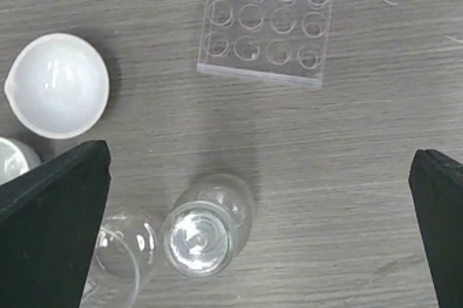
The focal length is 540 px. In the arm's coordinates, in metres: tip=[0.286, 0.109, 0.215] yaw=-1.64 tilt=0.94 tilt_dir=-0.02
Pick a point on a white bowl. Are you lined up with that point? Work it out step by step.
White bowl: pixel (59, 79)
Where the gripper would land if lowered straight down: (282, 142)
Offset right in the picture: about -0.140 m
Offset up in the picture: about 0.040 m
Picture right, in the arm's axes = (cos(yaw), sin(yaw)) = (cos(-1.64), sin(-1.64)) = (-0.069, -0.998)
Picture up, in the arm's axes = (-sin(yaw), cos(yaw)) = (0.998, -0.069)
Move = offset right * picture right + offset up * picture up = -0.140 * (-0.069, -0.998) + 0.040 * (0.998, -0.069) = (0.050, 0.137) m
New position = tip + move = (0.286, 0.109) + (0.050, 0.137) = (0.336, 0.246) m
Distance to move = sqrt(0.050^2 + 0.137^2) = 0.146 m
Lined up (within 0.02 m)? 0.146 >= 0.02, so no
